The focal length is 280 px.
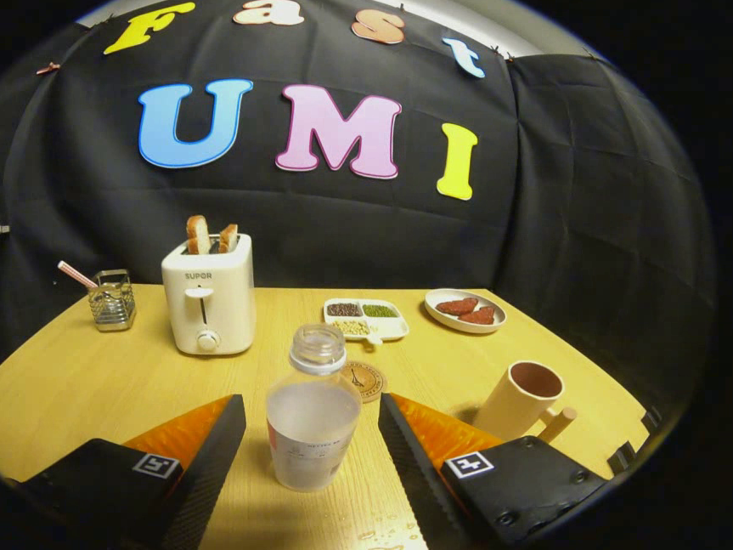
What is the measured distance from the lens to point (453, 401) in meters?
0.320

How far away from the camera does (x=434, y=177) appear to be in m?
0.823

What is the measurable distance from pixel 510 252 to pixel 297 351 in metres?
1.140

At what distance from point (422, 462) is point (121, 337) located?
0.496m

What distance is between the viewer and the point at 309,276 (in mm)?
772

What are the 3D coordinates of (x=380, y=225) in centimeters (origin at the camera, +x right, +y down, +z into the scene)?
(4.3, -16.5, 80.3)

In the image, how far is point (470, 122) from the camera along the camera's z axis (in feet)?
2.669

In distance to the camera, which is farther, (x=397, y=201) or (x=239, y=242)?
(x=397, y=201)

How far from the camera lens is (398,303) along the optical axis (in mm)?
651

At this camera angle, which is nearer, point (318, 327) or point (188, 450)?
point (188, 450)

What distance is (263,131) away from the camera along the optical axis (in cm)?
59.2

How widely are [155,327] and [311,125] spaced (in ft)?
2.181

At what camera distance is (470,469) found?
0.064m

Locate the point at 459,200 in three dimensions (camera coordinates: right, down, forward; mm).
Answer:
(324, -290, 888)

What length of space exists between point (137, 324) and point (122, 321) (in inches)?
1.42

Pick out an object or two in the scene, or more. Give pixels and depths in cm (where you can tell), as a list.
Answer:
- light wooden bench [107,384]: 21.6 cm
- beige handled cup [524,401]: 20.6 cm
- round cork coaster [368,382]: 34.1 cm
- clear plastic uncapped bottle [312,422]

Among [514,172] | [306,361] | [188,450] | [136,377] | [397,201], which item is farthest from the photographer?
[514,172]

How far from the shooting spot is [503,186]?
37.67 inches
